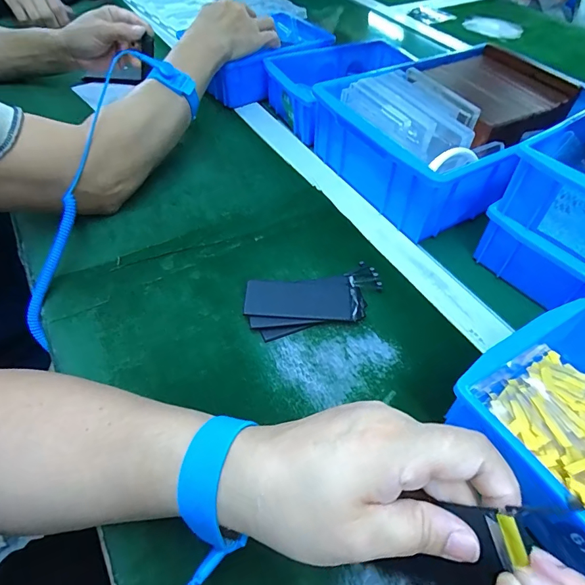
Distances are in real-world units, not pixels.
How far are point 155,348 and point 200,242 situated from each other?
12.1 centimetres

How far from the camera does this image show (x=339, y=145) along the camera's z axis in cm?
46.8

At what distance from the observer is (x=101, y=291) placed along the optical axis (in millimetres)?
353

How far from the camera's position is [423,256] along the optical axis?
39.6 centimetres

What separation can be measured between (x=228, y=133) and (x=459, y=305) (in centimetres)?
36.7

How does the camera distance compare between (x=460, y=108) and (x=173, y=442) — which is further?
(x=460, y=108)

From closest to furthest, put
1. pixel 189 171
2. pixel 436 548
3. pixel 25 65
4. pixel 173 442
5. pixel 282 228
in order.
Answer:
pixel 436 548 < pixel 173 442 < pixel 282 228 < pixel 189 171 < pixel 25 65

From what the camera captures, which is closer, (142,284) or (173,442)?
(173,442)

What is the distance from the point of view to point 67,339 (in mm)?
323

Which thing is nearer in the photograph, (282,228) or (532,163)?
(532,163)

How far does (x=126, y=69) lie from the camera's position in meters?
0.60

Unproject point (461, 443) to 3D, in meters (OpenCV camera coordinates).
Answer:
(0.067, 0.060, 0.159)

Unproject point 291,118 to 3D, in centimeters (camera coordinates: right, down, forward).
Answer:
(-0.1, -23.0, 53.4)

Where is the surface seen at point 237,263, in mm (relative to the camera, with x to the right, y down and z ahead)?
(-52, -27, 382)

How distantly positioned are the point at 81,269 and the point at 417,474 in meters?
0.34

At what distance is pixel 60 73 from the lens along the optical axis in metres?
0.57

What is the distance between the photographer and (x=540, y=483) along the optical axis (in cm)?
21.2

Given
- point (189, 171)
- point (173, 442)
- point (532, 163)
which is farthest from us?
point (189, 171)

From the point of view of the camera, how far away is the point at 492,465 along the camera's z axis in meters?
0.16

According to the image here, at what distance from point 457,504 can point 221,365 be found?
0.19 meters

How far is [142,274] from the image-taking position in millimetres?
366

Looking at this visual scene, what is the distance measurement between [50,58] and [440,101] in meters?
0.51

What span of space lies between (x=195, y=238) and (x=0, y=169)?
0.16 metres
